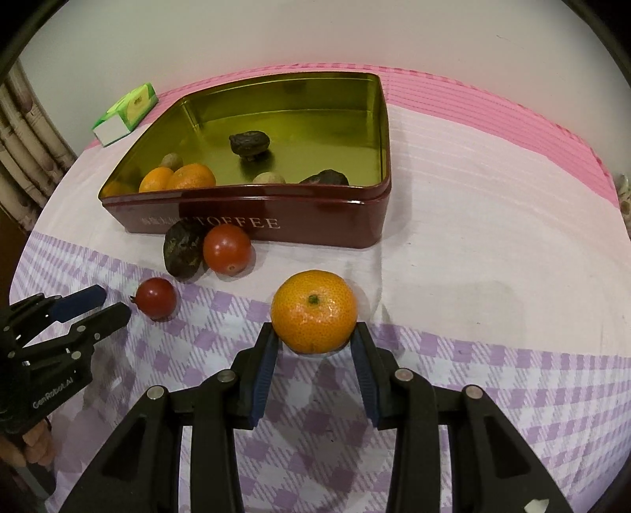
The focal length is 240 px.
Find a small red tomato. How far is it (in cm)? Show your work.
Position in the image: (226, 243)
Edge pixels: (227, 223), (227, 274)
Apparent size = 274 - 223 = 51 px
Actual size ≈ 3.1 cm
Distance = focal length * actual size / apparent size = 240 * 3.1 / 51 = 14.6 cm
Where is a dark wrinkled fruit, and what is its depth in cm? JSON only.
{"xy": [182, 248], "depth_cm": 13.6}
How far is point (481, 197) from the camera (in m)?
0.158
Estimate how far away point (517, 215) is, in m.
0.147
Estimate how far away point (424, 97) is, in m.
0.237
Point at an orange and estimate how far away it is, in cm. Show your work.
Position in the image: (314, 307)
Edge pixels: (270, 311), (357, 311)
Apparent size = 357 - 270 = 87 px
Actual size ≈ 4.1 cm
Distance = focal length * actual size / apparent size = 240 * 4.1 / 87 = 11.3 cm
